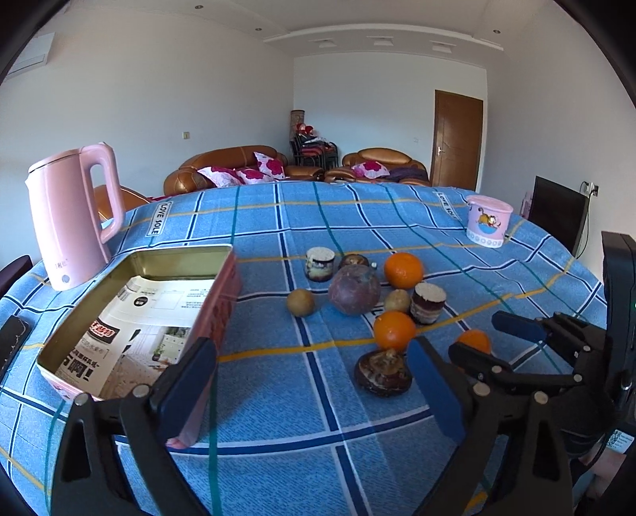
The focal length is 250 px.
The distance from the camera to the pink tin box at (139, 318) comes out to 209 millimetres.
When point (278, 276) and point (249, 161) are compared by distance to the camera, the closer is point (278, 276).
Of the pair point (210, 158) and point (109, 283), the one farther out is point (210, 158).
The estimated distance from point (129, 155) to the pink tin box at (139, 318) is 2406 millimetres.
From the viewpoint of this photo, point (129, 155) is 1636 millimetres away.
